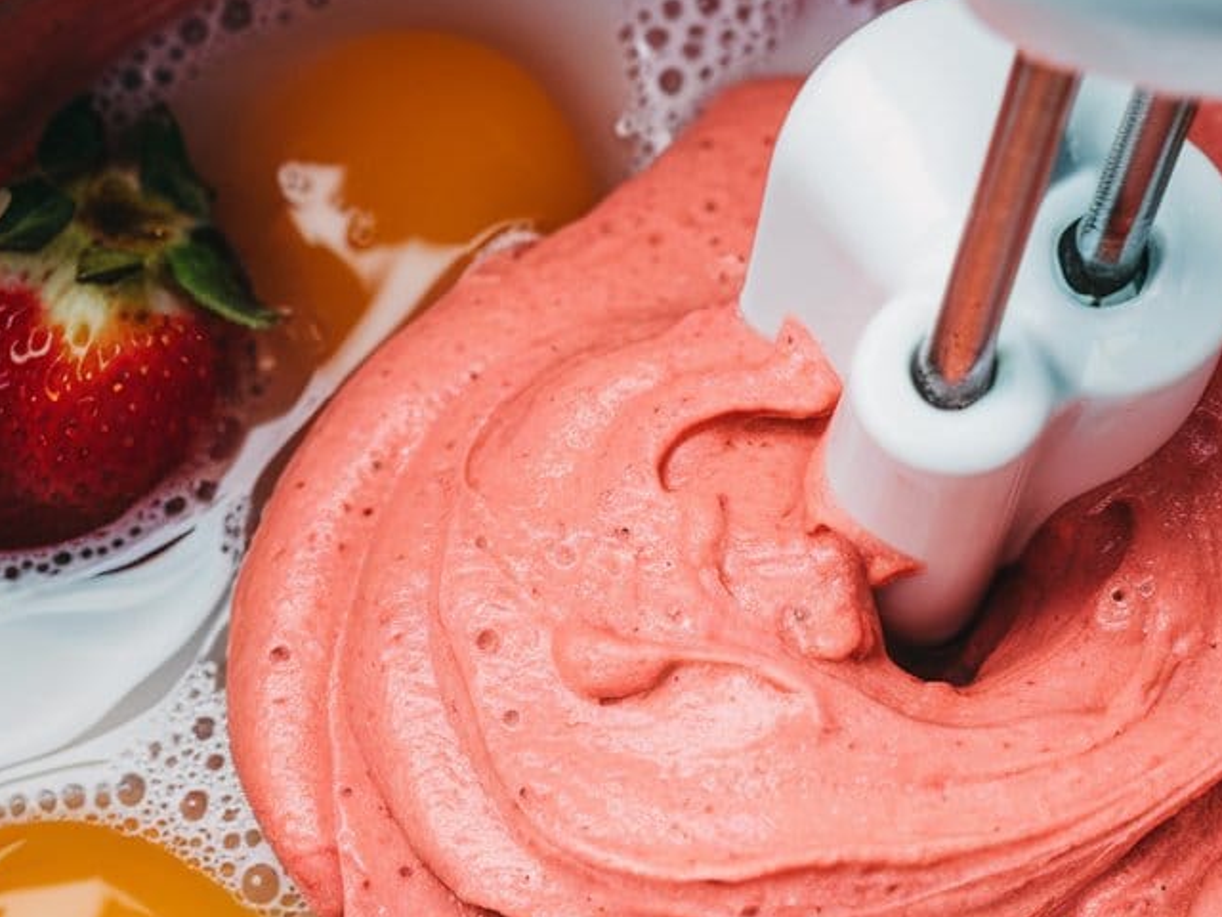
The white plastic beater housing at (886, 293) and the red strawberry at (65, 337): distance (cm)?
Answer:
7.9 cm
The spot at pixel (14, 772) and the white plastic beater housing at (886, 293): which one is nearer to the camera?
Answer:
The white plastic beater housing at (886, 293)
How far is the red strawberry at (65, 337) from me, looking through this camera (cm)?
Answer:
29.6 cm
